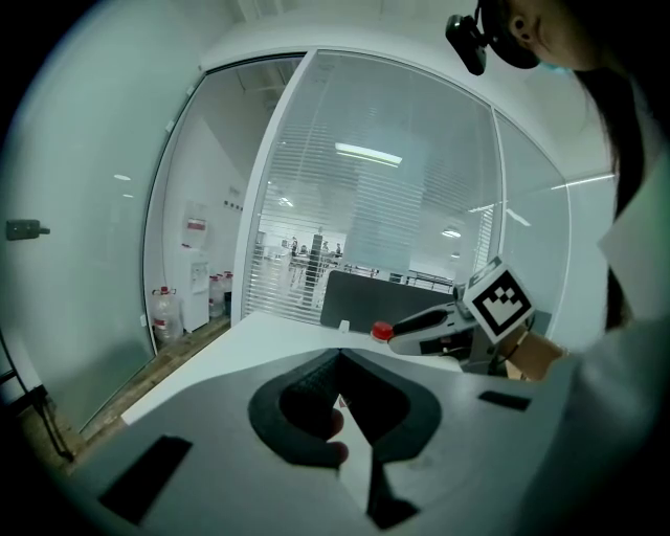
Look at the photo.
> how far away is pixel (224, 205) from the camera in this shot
174.8 cm
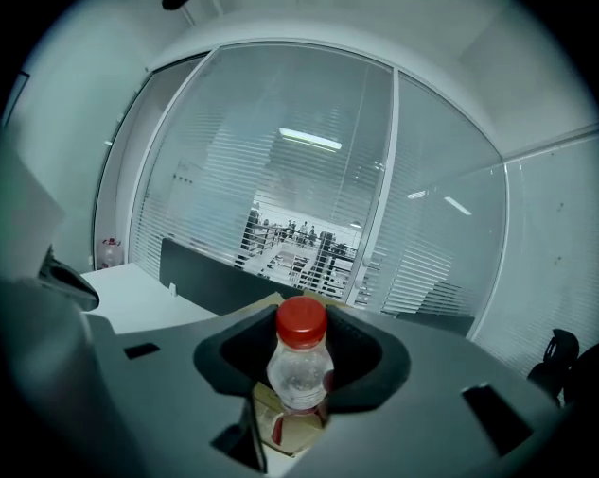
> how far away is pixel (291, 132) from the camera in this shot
52.3 cm
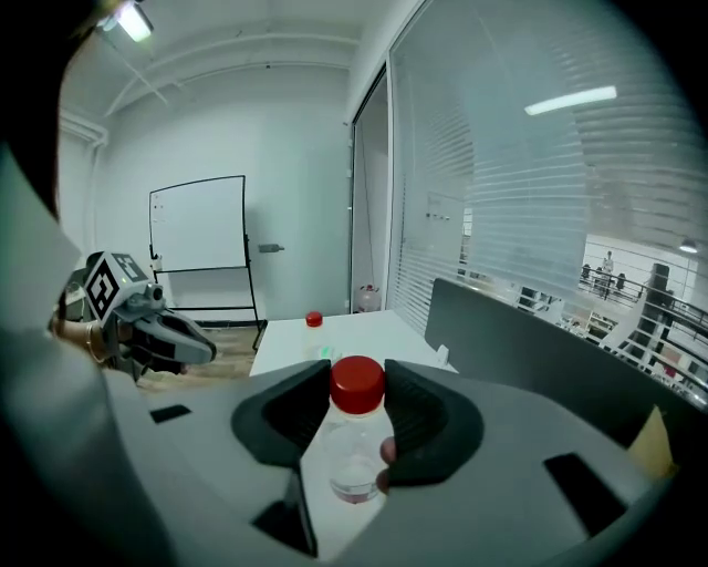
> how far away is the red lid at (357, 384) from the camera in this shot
9.4 cm
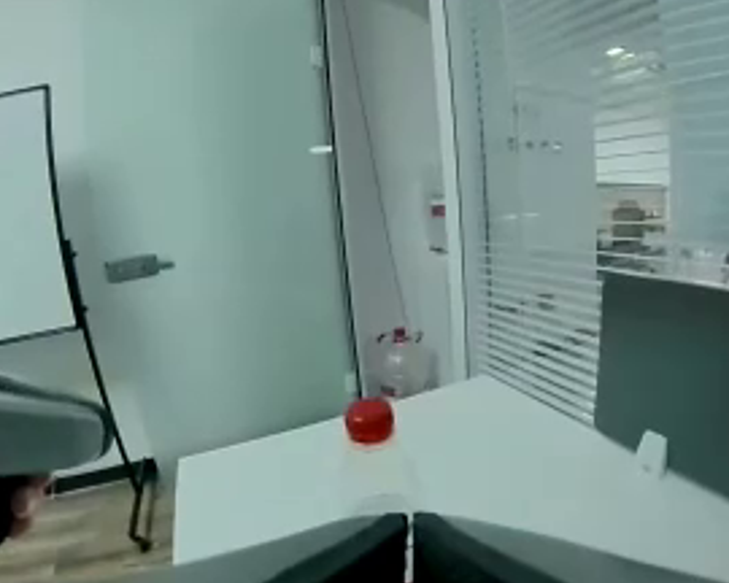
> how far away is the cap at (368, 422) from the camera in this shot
25.0 cm
